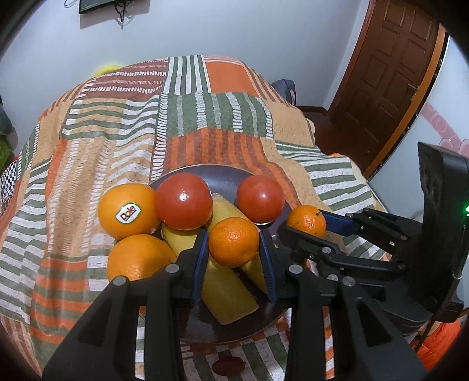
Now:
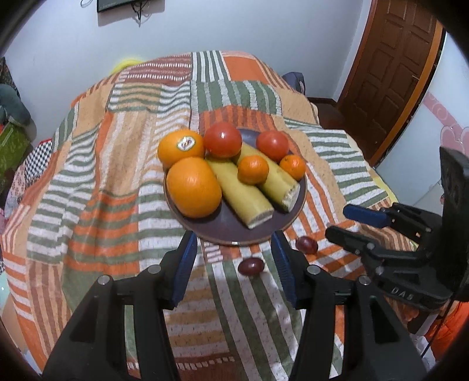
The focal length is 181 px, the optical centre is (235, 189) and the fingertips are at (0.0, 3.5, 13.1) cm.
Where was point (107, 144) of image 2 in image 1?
[55, 186]
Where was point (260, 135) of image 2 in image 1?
[244, 184]
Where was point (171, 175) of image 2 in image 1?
[110, 264]
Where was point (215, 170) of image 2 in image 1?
[175, 246]
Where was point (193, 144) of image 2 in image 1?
[137, 215]
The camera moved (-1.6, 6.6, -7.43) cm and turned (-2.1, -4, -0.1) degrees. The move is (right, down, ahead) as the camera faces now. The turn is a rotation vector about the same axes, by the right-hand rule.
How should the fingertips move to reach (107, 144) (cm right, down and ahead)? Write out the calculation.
In image 1: (55, 186)
Lens distortion: too large to triangulate
Depth by eye ≈ 23.9 cm
Right of the camera ≈ -21.4 cm
Down from the camera ≈ -7.4 cm
Offset = (right, down, depth) - fingertips = (-21.4, -7.4, 23.9) - (0.0, 3.5, 13.1) = (-21.4, -10.9, 10.8) cm
Between the fingers? no
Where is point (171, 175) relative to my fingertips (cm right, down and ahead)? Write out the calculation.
In image 1: (110, 264)
Lens distortion: too large to triangulate
Depth by eye ≈ 17.6 cm
Right of the camera ≈ -6.5 cm
Down from the camera ≈ -1.3 cm
Offset = (right, down, depth) - fingertips = (-6.5, -1.3, 17.6) - (0.0, 3.5, 13.1) = (-6.5, -4.8, 4.5) cm
Between the fingers? no
